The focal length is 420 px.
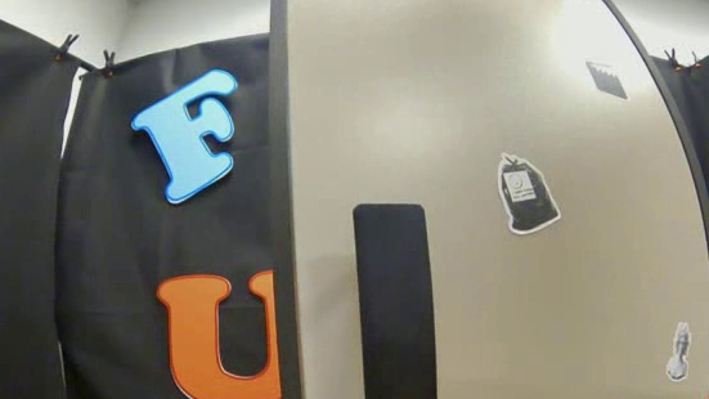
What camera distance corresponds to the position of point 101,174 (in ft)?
2.588

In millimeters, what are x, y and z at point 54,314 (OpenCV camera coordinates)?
(-605, 222, 636)

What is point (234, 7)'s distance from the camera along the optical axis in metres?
1.112

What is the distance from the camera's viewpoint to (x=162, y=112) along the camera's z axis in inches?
33.74

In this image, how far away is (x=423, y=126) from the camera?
0.284 m

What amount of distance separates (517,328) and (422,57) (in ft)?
0.789

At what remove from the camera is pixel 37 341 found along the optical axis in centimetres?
57.2

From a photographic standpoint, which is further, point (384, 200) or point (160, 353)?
point (160, 353)

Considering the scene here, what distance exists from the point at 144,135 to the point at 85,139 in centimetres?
16.2

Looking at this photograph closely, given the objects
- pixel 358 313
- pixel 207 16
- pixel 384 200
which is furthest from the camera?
pixel 207 16

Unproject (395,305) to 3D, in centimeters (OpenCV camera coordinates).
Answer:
(2.5, 7.0, 23.3)

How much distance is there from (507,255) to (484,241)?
0.019 m

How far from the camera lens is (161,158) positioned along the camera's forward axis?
0.812 meters

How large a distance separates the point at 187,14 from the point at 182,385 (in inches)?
46.45

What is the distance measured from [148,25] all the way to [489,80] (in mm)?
1208

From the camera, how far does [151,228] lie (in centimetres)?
74.3

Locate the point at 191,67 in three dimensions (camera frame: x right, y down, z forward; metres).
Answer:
(-0.386, -0.392, 0.918)

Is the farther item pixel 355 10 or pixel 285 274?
pixel 355 10

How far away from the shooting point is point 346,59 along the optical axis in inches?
11.89

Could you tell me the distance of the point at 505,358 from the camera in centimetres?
23.0

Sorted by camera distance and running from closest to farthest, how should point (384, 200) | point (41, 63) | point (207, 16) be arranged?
point (384, 200) < point (41, 63) < point (207, 16)

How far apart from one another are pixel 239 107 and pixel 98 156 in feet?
1.131
